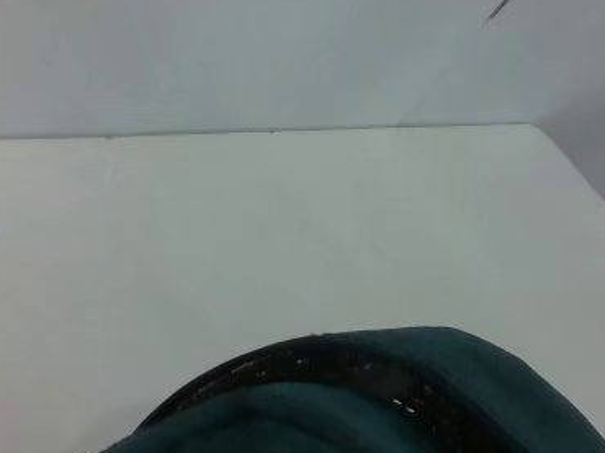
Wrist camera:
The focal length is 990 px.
Please tell me the depth of the spot at (143, 36) as seen from the camera.
Answer: It's 47.7 centimeters away.
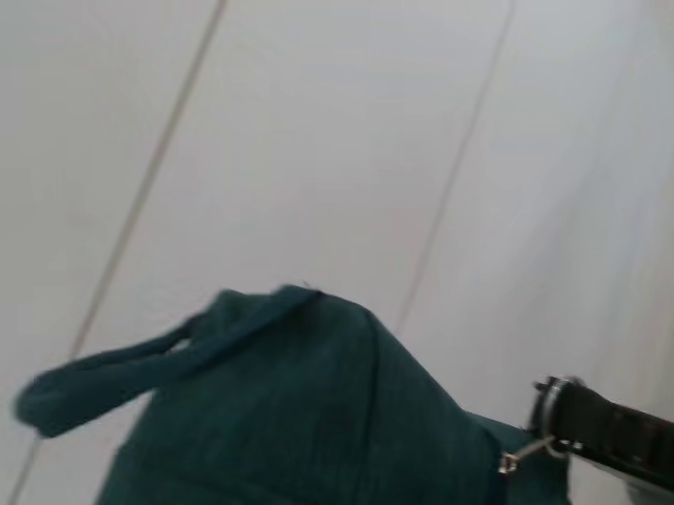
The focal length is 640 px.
Please tell me the depth of the spot at (509, 392) as seen from the camera.
Answer: It's 99.8 centimeters away.
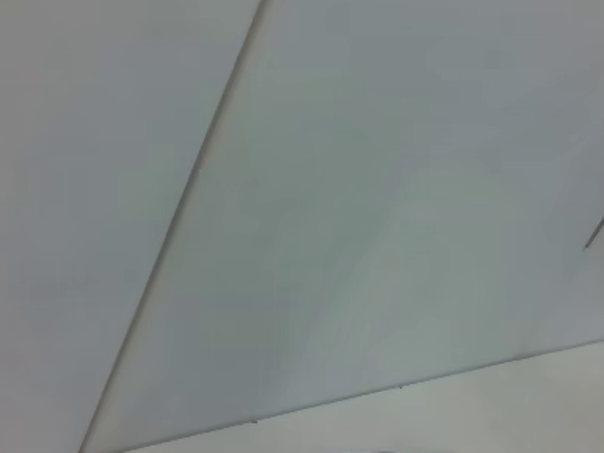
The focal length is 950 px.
Please tell me the depth of the pale wall seen at (269, 105) as seen from the camera.
Answer: It's 38.2 centimeters away.
